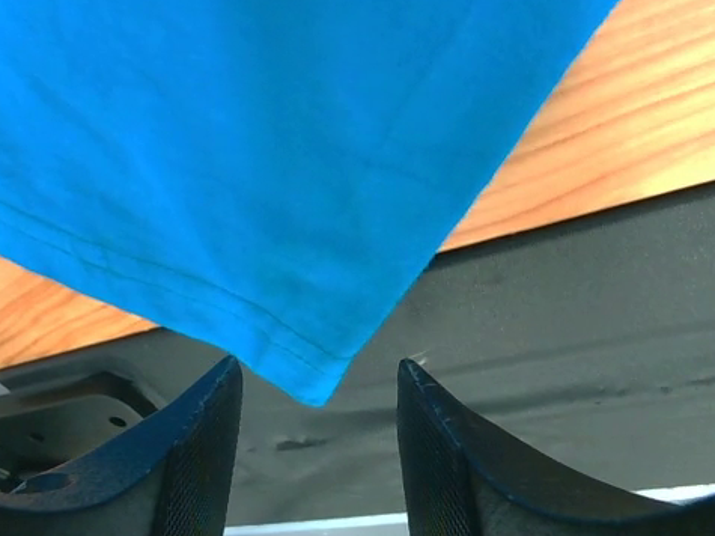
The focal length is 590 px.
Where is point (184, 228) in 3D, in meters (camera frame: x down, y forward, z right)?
(-0.010, 0.145, -0.043)

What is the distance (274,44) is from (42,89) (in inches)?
2.07

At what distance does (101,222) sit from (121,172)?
18 millimetres

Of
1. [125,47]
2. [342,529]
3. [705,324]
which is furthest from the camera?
[342,529]

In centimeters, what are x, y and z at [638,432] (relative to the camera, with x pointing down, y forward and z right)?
(5.0, 18.1, 8.6)

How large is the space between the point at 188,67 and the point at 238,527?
217 millimetres

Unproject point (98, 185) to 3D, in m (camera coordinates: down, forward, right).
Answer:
(-0.020, 0.138, -0.062)

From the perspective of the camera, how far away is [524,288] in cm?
14.8

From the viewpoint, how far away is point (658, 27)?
10.6 cm

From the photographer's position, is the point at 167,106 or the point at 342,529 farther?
the point at 342,529

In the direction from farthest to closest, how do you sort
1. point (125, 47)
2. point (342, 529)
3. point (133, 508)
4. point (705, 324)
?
point (342, 529), point (705, 324), point (125, 47), point (133, 508)

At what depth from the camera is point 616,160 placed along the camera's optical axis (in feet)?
0.408

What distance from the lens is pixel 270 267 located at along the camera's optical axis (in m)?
0.151

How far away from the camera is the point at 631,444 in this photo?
18.6 cm

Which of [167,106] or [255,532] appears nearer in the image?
[167,106]

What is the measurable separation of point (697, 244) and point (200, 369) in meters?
0.141

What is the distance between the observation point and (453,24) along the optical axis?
10.7 centimetres

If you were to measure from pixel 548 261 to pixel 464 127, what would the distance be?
4.2 centimetres

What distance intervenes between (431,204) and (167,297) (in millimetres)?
78

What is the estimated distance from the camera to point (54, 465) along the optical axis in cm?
22.2

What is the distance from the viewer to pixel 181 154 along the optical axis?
131mm

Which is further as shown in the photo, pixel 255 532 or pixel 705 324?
pixel 255 532

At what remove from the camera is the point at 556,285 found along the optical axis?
146mm
